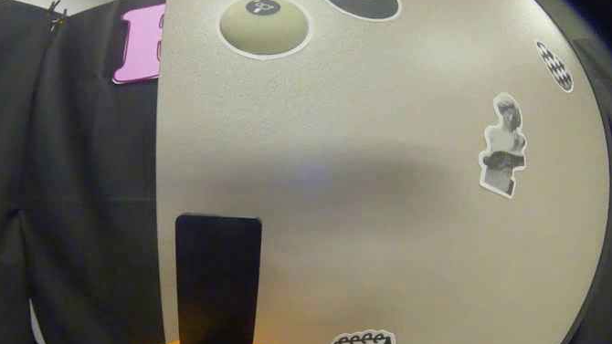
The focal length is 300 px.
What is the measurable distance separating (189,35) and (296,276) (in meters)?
0.15

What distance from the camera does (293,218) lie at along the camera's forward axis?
13.5 cm

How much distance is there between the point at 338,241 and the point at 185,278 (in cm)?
7.3

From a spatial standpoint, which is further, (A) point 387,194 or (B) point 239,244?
(A) point 387,194

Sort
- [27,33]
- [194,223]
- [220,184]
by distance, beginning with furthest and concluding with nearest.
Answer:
[27,33] > [220,184] > [194,223]

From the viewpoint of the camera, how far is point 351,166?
0.14 meters

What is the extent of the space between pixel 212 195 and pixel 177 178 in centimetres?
2.1

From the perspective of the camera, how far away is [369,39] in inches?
5.57

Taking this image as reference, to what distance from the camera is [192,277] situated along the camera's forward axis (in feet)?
0.31

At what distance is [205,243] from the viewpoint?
9.6 cm

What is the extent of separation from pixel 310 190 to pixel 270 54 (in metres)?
0.08

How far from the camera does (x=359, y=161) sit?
138 millimetres

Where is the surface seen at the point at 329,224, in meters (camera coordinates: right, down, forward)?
(0.011, 0.027, 0.136)

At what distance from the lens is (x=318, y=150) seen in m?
0.14

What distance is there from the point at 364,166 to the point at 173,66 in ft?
0.37

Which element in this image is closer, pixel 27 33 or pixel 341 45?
pixel 341 45

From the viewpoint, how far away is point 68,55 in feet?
1.68

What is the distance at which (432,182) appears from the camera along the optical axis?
14.0cm

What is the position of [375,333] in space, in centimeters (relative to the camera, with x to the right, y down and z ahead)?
(4.6, 9.6, 13.6)

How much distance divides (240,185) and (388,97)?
0.296ft

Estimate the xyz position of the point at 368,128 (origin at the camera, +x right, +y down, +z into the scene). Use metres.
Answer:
(0.031, -0.024, 0.139)

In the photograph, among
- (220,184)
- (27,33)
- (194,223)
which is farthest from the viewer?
(27,33)
